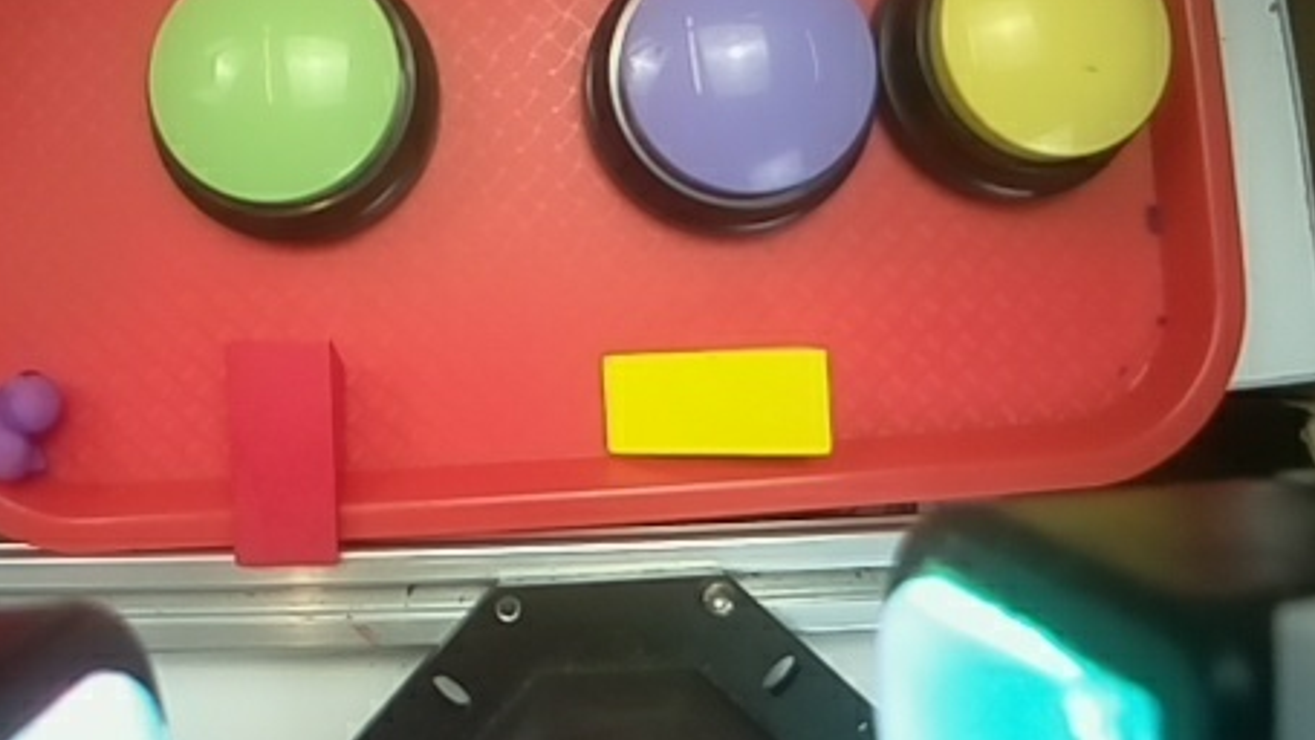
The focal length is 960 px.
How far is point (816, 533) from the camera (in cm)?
31.0
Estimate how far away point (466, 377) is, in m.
0.313
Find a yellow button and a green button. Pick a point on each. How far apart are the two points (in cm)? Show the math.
Yellow button: pixel (1050, 18), depth ≈ 27.5 cm
Green button: pixel (278, 82), depth ≈ 28.4 cm
Gap across the image ≈ 23.0 cm
Depth gap = 28.4 - 27.5 = 0.9 cm
Straight-line distance = sqrt(gap across the image^2 + depth gap^2) = sqrt(23.0^2 + 0.9^2) = 23.0 cm
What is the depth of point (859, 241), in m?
0.312
